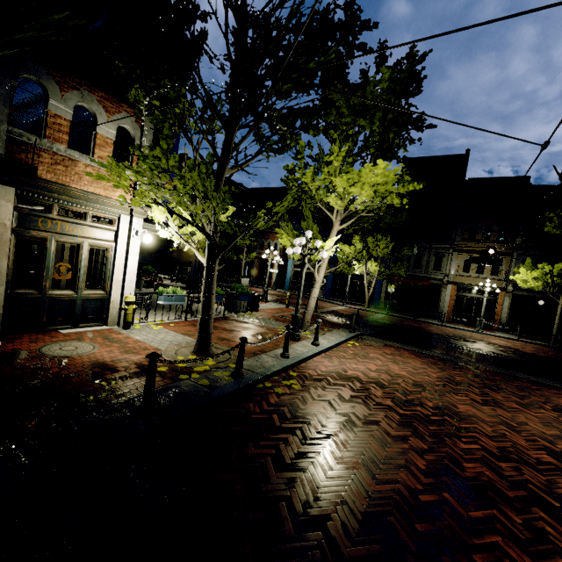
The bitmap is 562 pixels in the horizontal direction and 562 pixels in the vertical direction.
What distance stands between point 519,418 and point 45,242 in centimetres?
1131

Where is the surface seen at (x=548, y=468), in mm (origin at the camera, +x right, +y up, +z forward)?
(4122, -2890, 4332)

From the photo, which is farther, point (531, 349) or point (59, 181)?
point (531, 349)

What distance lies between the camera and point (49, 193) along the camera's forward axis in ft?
20.6

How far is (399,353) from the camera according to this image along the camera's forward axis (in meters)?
10.3

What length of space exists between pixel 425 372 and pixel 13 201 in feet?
36.5

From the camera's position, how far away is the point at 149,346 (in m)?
6.86

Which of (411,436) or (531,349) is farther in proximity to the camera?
(531,349)

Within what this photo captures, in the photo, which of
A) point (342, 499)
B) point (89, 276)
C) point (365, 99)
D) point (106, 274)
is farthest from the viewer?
point (89, 276)

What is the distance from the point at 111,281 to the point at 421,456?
8195 mm

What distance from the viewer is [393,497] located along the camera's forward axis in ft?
10.8

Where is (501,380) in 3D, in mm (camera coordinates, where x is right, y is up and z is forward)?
(6871, -3101, 8742)

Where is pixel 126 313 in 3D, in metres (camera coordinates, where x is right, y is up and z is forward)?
(-4.27, -0.91, 7.79)

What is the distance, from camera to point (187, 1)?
17.6ft

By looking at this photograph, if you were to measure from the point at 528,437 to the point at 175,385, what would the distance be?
6563mm

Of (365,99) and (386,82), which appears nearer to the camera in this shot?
(365,99)

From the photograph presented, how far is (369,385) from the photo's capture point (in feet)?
21.9

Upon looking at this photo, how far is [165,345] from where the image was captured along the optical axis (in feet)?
23.0

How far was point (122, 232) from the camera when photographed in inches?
309

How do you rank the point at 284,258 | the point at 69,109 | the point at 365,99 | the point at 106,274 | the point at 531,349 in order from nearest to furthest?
the point at 365,99 < the point at 69,109 < the point at 106,274 < the point at 531,349 < the point at 284,258

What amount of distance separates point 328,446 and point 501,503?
83.8 inches

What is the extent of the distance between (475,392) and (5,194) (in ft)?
38.6

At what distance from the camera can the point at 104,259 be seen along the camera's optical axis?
778 centimetres
